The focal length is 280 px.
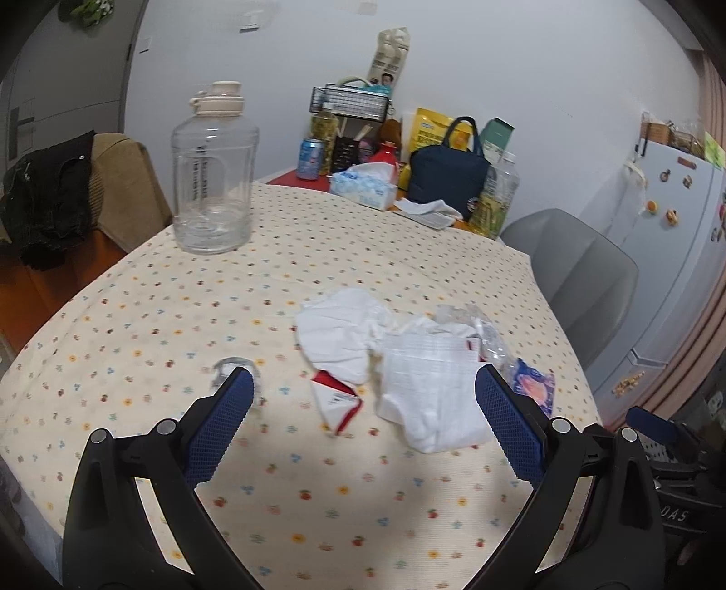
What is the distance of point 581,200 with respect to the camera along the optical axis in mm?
913

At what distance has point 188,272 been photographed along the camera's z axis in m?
0.294

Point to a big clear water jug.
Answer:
(210, 167)

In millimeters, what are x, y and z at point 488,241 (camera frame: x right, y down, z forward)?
(297, -116, 608)

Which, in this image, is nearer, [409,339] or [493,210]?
[409,339]

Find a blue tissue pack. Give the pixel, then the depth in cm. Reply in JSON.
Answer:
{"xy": [531, 386], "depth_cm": 24.3}

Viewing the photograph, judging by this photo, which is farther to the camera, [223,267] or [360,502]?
[223,267]

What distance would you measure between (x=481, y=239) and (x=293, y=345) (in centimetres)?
52.6

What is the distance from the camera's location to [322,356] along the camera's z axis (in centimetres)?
22.6

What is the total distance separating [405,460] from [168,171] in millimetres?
1514

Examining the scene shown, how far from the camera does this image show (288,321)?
27.3 centimetres

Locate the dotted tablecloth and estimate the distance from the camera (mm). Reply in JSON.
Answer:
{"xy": [344, 499], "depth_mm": 146}

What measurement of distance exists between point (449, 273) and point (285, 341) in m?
0.290

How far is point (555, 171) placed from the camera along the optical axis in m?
0.880

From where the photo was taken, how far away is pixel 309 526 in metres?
0.125

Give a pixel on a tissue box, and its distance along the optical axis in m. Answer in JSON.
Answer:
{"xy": [363, 183], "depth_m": 0.587}

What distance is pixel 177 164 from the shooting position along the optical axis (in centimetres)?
26.4

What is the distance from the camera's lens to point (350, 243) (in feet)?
1.456

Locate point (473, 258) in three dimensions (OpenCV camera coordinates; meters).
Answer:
(0.216, -0.062, 0.512)

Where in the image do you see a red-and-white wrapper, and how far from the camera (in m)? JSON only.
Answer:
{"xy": [338, 400], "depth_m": 0.211}

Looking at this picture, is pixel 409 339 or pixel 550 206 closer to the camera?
pixel 409 339

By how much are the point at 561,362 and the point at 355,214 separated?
460 millimetres
